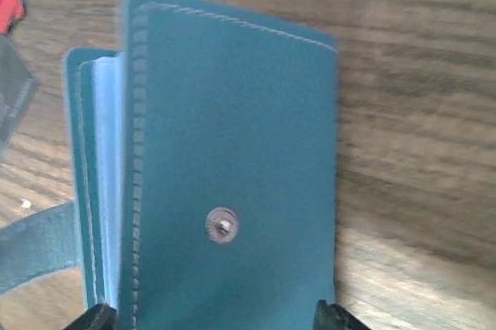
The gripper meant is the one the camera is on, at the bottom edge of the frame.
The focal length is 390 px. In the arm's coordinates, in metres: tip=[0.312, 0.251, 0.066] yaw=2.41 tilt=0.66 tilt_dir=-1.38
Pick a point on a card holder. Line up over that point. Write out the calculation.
Card holder: pixel (232, 197)
Spot straight below the gripper: (216, 327)
Error right in the image ~ 0.002 m
Error up in the image ~ 0.032 m
Image right, in the arm's axes = (cos(yaw), sin(yaw)) = (cos(2.41), sin(2.41)) = (-0.744, 0.668)
Image up, in the arm's axes = (-sin(yaw), cos(yaw)) = (-0.668, -0.744)
Move = error right * image right + error up * image up = 0.002 * (-0.744, 0.668) + 0.032 * (-0.668, -0.744) = (-0.023, -0.022) m
Goal = tip + move = (0.312, 0.251) + (-0.023, -0.022) = (0.289, 0.229) m
Length of the move = sqrt((-0.023)**2 + (-0.022)**2) = 0.032 m
Already lined up (within 0.02 m)? 0.032 >= 0.02, so no
